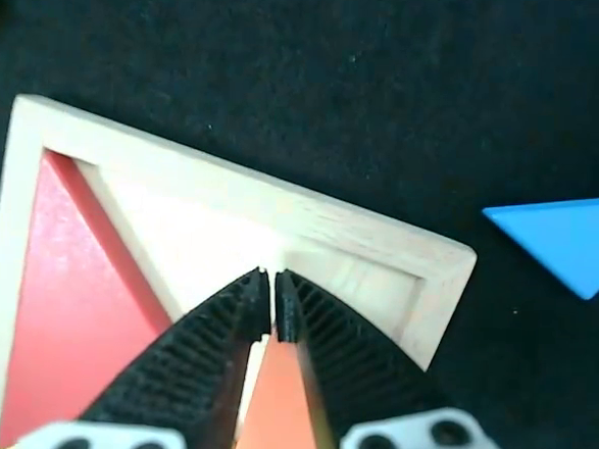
The segment joining the surface at (365, 30) and the blue triangle located at (569, 240) has a length of 3 in.
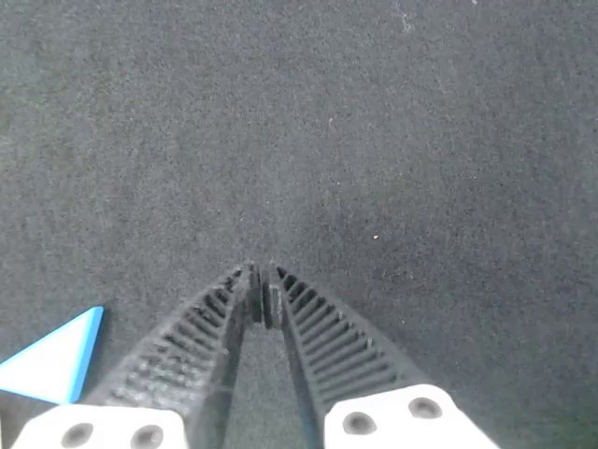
The segment joining the blue triangle located at (56, 359) and the surface at (156, 158) has a length of 3 in.
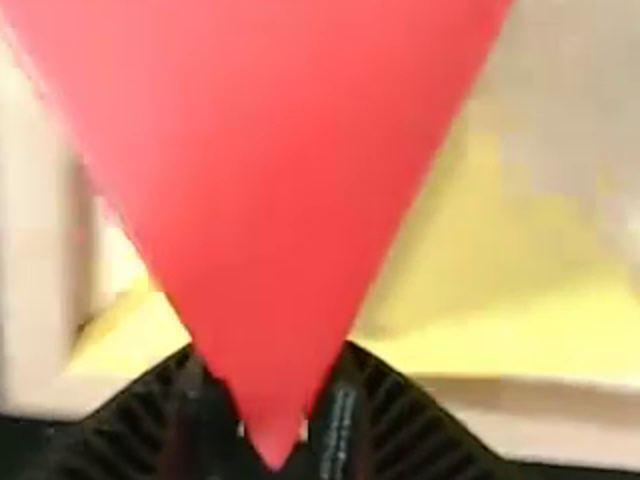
The segment joining the yellow triangle located at (541, 309) and the surface at (277, 383) has a length of 2 in.
